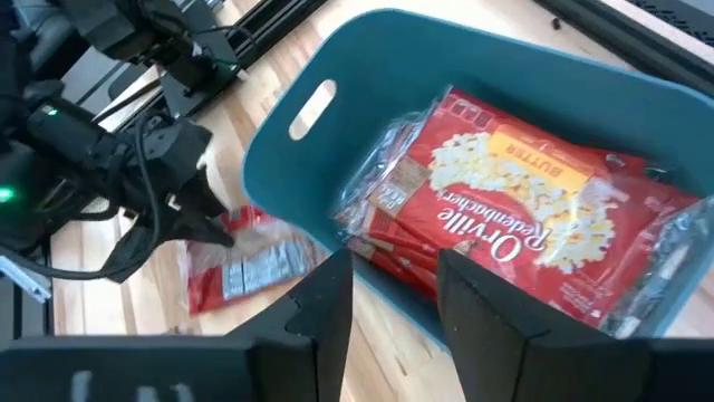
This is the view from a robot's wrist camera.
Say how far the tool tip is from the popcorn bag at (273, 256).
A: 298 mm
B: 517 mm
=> A: 298 mm
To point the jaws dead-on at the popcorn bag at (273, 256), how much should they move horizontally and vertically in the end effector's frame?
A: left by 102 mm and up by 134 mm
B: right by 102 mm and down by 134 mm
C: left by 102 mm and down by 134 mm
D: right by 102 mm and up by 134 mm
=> C: left by 102 mm and down by 134 mm
